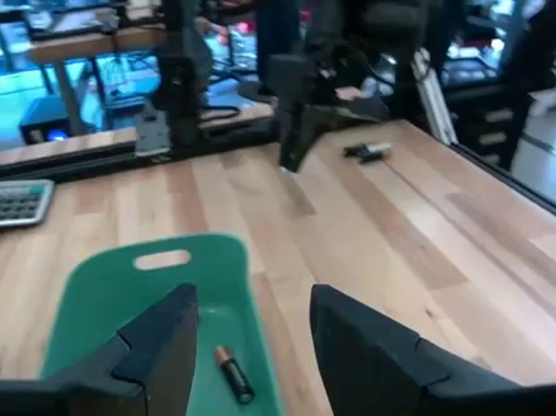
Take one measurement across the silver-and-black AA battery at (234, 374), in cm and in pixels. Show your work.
Physical size: about 5.0 cm
Endpoints: (218, 346), (249, 401)
Apparent size = sqrt((249 - 218)^2 + (401 - 346)^2) = 63 px
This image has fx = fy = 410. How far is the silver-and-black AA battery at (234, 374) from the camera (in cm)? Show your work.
Distance = focal length * physical size / apparent size = 410 * 5.0 / 63 = 32.5 cm
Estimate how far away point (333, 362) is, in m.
0.090
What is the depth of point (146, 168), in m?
0.650
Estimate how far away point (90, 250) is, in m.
0.489
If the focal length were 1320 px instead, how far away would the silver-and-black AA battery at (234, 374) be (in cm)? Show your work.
Distance = focal length * physical size / apparent size = 1320 * 5.0 / 63 = 104.8 cm
